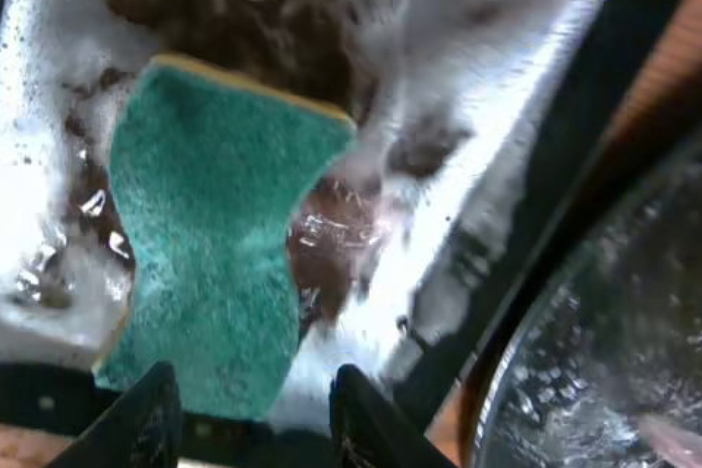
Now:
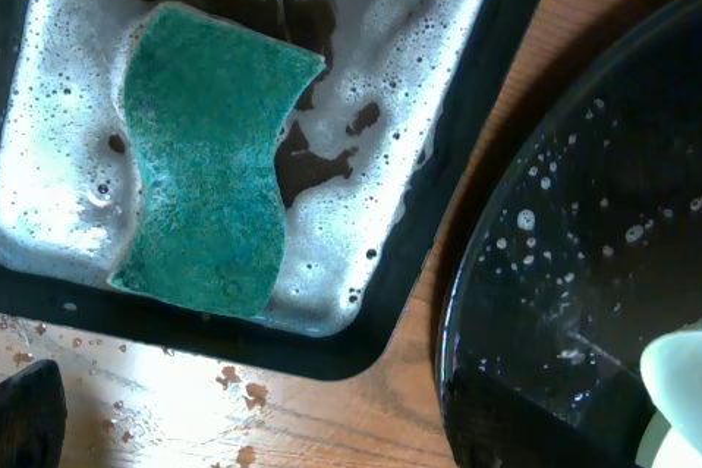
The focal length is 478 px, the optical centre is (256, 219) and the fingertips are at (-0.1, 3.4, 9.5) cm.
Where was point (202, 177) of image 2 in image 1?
[201, 268]
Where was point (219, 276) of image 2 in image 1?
[220, 375]
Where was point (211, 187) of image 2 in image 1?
[212, 280]
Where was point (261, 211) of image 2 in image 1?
[269, 297]
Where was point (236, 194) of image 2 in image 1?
[241, 282]
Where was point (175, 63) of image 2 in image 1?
[169, 136]
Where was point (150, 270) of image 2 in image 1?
[140, 364]
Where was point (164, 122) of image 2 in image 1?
[157, 201]
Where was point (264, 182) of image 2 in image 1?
[273, 264]
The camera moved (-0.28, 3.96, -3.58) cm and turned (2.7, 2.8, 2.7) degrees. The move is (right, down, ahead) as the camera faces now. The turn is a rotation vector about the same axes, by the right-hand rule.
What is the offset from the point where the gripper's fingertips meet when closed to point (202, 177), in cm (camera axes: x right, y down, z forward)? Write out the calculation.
Match in image 1: (201, 268)
Lens distortion: small
With the camera's turn undone = (201, 268) rotated by (-2.7, -2.8, -2.7) degrees = (180, 294)
Shift in y = 294 - 177 = 117 px
Pixels from centre = 294 - 219 = 75 px
Depth = (focal length * move down - pixels from centre * move ahead) / shift = (478 * 3.96 - 75 * (-3.58)) / 117 = (1892.88 - (-268.5)) / 117 = 2161.38 / 117 = 18.5 cm
Right of the camera = (x - centre x) * depth / focal length = (202 - 256) * 18.5 / 478 = -2.1 cm
Down from the camera = (y - centre y) * depth / focal length = (177 - 219) * 18.5 / 478 = -1.6 cm
Offset = (right, down, depth) - fingertips = (-2.1, -1.6, 18.5) - (-0.1, 3.4, 9.5) = (-2.0, -5.0, 9.0) cm
Is that point where the fingertips would close? no
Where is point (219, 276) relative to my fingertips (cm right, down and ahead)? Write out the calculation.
Match in image 1: (220, 375)
Lens distortion: small
With the camera's turn undone = (220, 375) rotated by (-2.7, -2.8, -2.7) degrees = (204, 403)
Shift in y = 403 - 276 = 127 px
Pixels from centre = 403 - 219 = 184 px
Depth = (focal length * move down - pixels from centre * move ahead) / shift = (478 * 3.96 - 184 * (-3.58)) / 127 = (1892.88 - (-658.72)) / 127 = 2551.6 / 127 = 20.1 cm
Right of the camera = (x - centre x) * depth / focal length = (219 - 256) * 20.1 / 478 = -1.6 cm
Down from the camera = (y - centre y) * depth / focal length = (276 - 219) * 20.1 / 478 = 2.4 cm
Offset = (right, down, depth) - fingertips = (-1.6, 2.4, 20.1) - (-0.1, 3.4, 9.5) = (-1.5, -1.0, 10.6) cm
Is that point where the fingertips would close? no
